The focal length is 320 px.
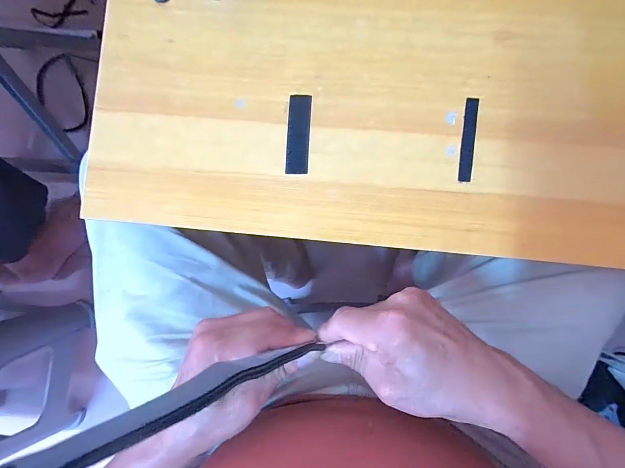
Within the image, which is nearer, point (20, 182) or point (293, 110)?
point (293, 110)

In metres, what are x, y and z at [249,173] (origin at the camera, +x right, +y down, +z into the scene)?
(-0.055, -0.053, 0.279)

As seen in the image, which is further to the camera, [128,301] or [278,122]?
[128,301]

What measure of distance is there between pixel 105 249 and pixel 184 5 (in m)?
0.251

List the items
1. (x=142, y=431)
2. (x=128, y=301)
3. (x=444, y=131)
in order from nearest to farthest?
(x=142, y=431), (x=444, y=131), (x=128, y=301)

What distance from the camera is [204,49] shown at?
29.1 centimetres

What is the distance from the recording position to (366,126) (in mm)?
275

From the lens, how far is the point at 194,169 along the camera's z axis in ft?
0.926

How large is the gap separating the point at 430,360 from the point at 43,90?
3.544 feet

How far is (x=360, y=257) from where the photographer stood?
0.758m

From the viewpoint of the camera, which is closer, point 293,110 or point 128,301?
point 293,110

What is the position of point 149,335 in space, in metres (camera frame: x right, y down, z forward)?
(-0.162, 0.101, 0.316)

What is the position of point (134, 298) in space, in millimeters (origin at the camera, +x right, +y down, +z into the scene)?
(-183, 66, 327)

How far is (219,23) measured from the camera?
290mm

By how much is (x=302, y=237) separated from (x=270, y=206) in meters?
0.038

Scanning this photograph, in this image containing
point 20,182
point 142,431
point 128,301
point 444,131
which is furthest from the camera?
point 20,182

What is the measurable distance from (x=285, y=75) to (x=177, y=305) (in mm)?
249

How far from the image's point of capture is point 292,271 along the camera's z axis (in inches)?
25.17

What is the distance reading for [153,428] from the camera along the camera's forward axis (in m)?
0.145

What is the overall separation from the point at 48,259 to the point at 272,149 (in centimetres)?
84.6

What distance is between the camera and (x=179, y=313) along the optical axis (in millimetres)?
330

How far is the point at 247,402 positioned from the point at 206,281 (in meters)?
0.156

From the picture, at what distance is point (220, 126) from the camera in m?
0.284
